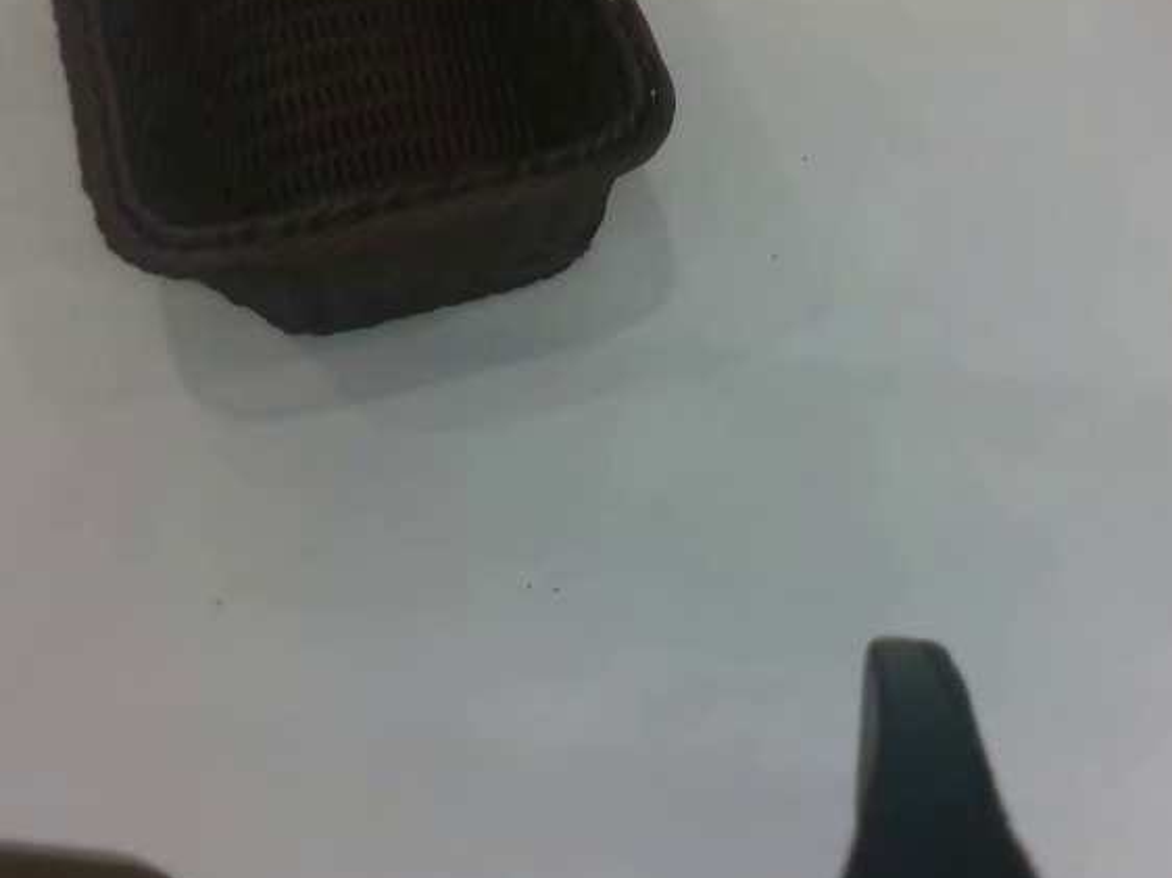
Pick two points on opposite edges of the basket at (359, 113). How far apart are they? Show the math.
True size: about 19.4 cm
Edges: (74, 118), (672, 118)
Size in the image = 672 - 74 = 598 px
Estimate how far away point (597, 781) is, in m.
0.421
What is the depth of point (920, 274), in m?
0.537
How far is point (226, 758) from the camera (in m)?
0.418
